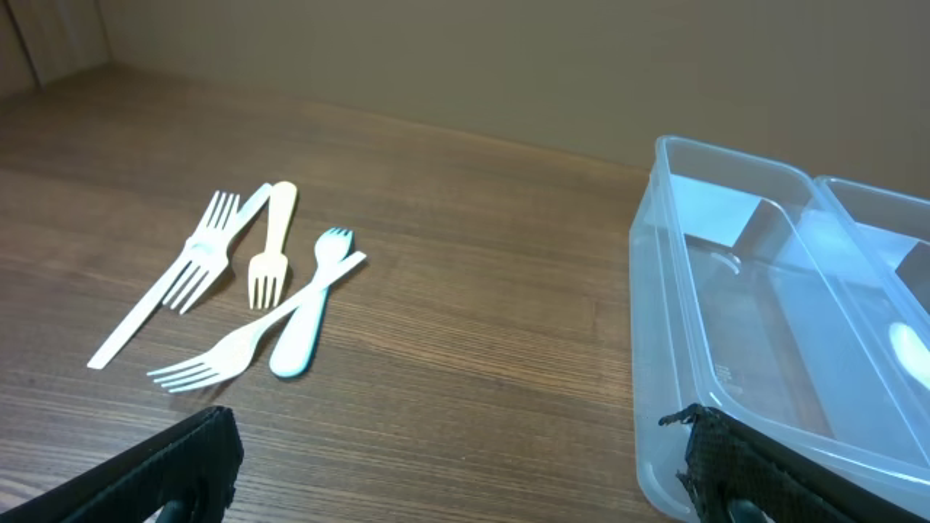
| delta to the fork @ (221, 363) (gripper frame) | Left 14cm, down 10cm, forward 15cm. |
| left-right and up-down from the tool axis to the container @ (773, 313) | Right 27cm, down 14cm. |
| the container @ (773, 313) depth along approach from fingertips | 27cm. |
